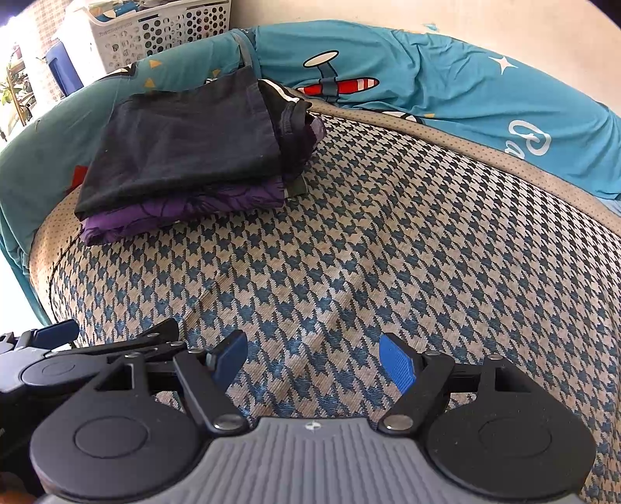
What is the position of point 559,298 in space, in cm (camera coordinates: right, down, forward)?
(27.0, 3.3, 22.7)

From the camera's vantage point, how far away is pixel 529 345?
0.674ft

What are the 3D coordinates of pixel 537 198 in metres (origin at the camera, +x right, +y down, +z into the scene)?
(0.329, -0.102, 0.318)

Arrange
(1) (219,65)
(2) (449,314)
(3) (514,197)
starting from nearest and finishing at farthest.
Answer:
1. (2) (449,314)
2. (3) (514,197)
3. (1) (219,65)

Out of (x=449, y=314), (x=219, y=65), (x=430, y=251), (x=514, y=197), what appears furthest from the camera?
(x=219, y=65)

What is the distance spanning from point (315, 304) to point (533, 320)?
21.8 centimetres

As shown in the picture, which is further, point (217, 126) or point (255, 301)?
point (217, 126)

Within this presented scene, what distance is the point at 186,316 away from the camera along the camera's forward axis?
0.23 m

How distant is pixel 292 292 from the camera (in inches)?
9.80

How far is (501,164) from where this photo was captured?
361 mm

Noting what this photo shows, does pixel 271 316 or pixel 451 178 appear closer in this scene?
pixel 271 316

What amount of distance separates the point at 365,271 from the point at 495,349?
0.457ft

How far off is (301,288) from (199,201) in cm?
13.1

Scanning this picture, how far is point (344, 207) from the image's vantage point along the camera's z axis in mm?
320

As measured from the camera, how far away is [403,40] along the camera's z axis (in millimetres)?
359

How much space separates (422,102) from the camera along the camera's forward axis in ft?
1.33

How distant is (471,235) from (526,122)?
26.0cm

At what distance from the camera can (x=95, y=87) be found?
0.28 m

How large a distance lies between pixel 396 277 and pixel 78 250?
0.37m

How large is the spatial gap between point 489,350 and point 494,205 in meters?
0.20

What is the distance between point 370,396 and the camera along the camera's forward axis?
19.1 centimetres

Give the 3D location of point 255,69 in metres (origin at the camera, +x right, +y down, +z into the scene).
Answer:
(-0.120, -0.425, 0.501)

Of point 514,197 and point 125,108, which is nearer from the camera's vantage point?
point 125,108
